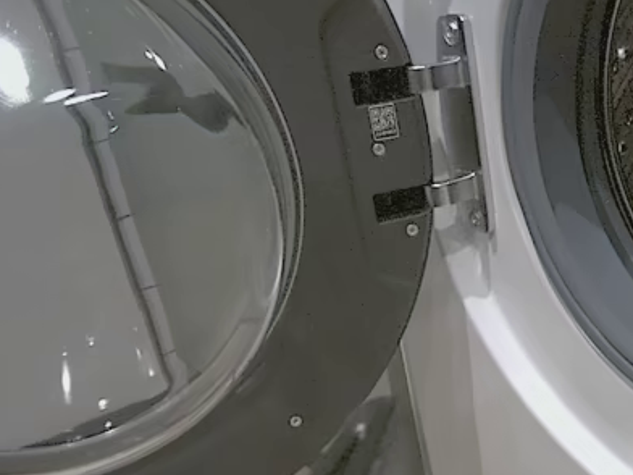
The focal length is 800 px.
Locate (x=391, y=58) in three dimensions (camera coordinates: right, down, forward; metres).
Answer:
(0.045, -0.107, 0.495)

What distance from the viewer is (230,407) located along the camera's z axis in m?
0.534

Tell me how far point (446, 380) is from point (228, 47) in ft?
1.015

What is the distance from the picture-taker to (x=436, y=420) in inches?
26.56

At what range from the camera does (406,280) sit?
54.1 centimetres

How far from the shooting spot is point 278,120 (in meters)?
0.483

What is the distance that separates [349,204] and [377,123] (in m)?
0.053

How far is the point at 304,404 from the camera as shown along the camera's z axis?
54.7 cm

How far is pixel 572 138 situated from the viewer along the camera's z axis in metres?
0.499

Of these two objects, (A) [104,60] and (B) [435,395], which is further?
(B) [435,395]

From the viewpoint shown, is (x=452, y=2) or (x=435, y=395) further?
(x=435, y=395)

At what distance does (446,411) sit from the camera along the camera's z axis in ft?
2.142

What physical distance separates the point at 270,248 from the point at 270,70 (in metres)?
0.105

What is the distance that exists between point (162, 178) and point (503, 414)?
0.932 ft

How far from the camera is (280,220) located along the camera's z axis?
0.506 meters

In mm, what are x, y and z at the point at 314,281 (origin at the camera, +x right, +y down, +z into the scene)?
(-1, 28, 521)
